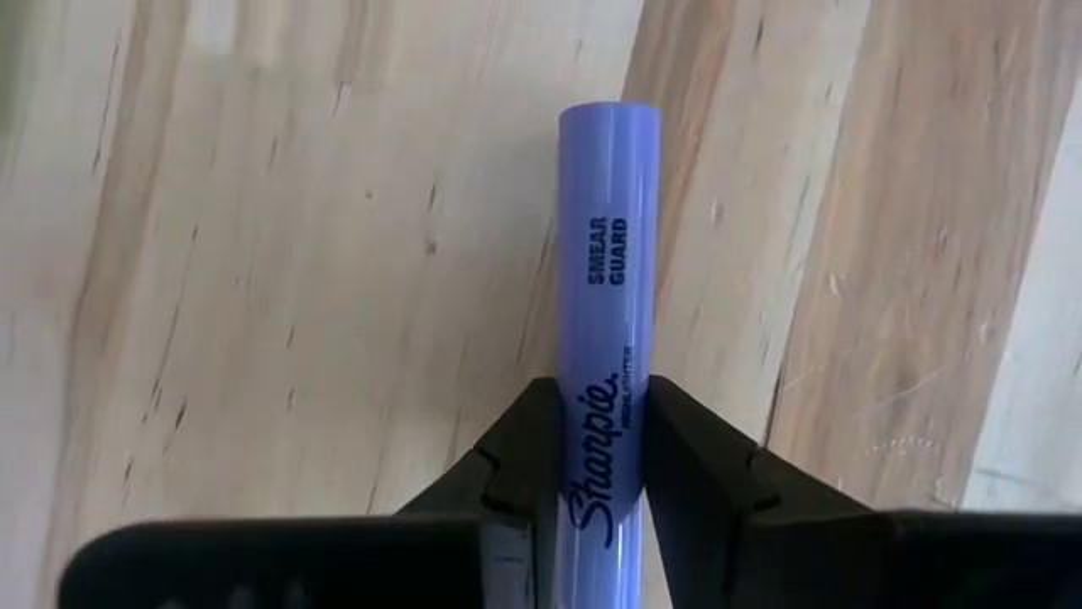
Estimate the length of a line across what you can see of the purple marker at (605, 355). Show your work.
Actual size ≈ 1.5 cm
Endpoints: (559, 354), (647, 357)
Apparent size = √((647 − 559)² + (357 − 354)²) = 88 px
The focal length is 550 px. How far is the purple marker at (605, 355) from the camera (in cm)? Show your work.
Distance from the camera = focal length × actual size / apparent size = 550 × 1.5 / 88 = 9.4 cm
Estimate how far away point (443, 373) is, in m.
0.11
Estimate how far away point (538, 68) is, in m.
0.10
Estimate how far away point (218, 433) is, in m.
0.11
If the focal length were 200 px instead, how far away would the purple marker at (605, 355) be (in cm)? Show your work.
Distance from the camera = focal length × actual size / apparent size = 200 × 1.5 / 88 = 3.4 cm
